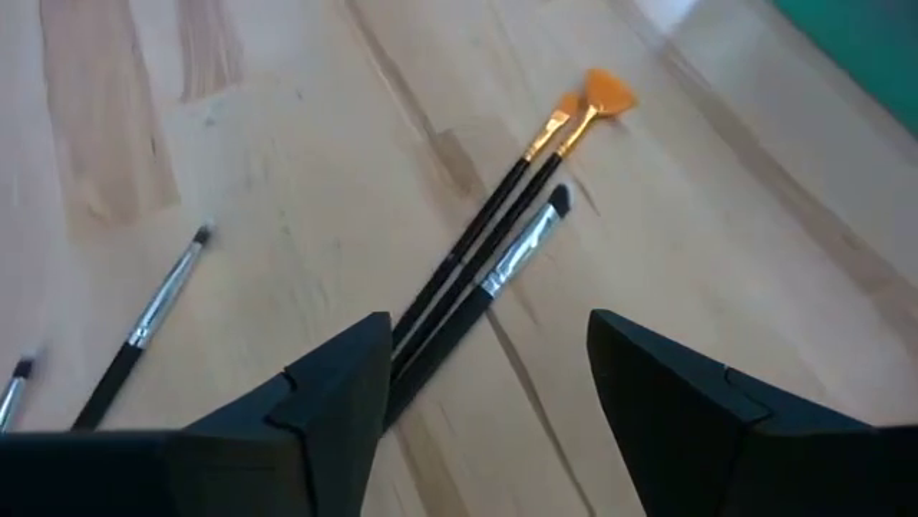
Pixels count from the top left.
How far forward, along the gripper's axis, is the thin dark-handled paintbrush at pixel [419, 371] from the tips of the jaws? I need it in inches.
1.3 in.
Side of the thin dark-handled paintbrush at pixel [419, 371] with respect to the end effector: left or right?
Left.
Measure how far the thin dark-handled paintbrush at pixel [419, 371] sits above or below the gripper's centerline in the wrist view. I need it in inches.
1.3 in down.
